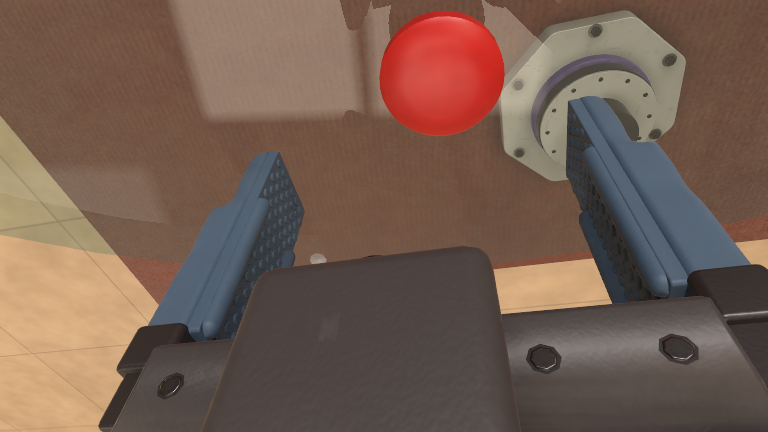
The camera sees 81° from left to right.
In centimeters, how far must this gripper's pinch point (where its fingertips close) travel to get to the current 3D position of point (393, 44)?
6.7

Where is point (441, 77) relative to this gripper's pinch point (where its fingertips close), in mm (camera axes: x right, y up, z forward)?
(12, 42, 41)

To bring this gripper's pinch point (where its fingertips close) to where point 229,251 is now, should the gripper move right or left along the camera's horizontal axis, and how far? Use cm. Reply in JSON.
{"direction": "left", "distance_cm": 5.4}

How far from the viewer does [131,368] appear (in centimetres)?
9.4

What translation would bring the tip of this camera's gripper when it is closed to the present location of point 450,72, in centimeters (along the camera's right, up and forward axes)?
(1.6, 4.3, 4.0)

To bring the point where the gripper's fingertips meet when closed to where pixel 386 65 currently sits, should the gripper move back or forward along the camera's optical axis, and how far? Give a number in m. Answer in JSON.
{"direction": "forward", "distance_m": 0.042}

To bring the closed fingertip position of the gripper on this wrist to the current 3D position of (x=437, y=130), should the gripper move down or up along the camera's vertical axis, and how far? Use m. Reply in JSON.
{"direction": "up", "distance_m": 0.022}

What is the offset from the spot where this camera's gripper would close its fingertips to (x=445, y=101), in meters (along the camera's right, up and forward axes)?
(0.015, 0.033, 0.048)

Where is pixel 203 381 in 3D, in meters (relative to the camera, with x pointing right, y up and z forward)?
(-0.030, -0.028, 0.076)

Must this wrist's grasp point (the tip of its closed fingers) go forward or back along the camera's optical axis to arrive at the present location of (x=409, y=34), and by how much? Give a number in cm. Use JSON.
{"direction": "forward", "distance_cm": 3.3}

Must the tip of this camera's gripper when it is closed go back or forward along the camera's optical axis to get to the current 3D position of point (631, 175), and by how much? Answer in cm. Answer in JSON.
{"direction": "back", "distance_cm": 5.2}

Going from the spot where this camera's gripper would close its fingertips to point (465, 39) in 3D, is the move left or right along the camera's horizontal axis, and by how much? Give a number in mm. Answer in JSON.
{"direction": "right", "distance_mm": 21}

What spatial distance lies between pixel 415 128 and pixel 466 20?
0.053m

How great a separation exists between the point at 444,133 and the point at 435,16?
5.4 cm

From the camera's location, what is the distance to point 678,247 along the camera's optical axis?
0.283 feet

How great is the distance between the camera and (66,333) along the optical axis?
1700 millimetres

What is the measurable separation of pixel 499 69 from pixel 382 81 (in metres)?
0.052

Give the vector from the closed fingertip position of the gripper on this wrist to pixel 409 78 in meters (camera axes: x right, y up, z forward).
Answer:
(-0.002, 0.042, 0.042)

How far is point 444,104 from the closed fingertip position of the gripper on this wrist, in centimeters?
6.0

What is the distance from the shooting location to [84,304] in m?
1.576
